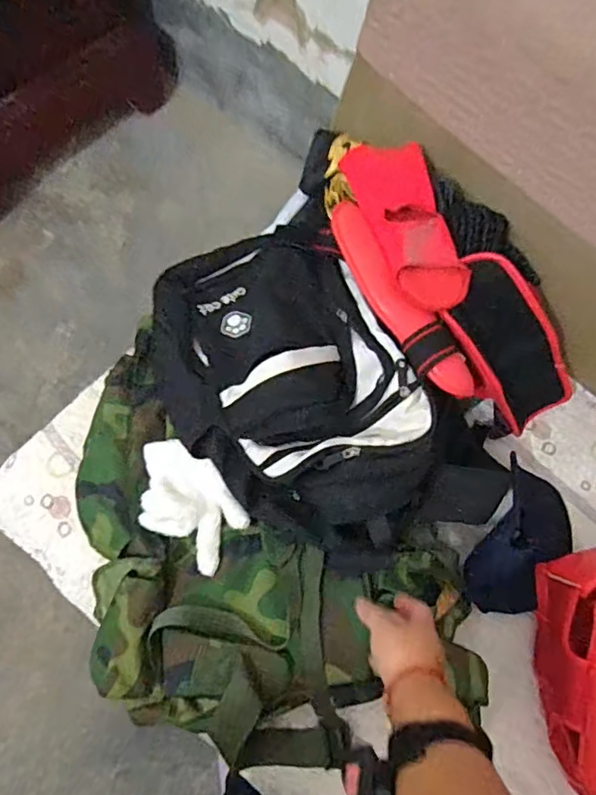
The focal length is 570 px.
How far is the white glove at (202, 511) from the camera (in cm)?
76.3
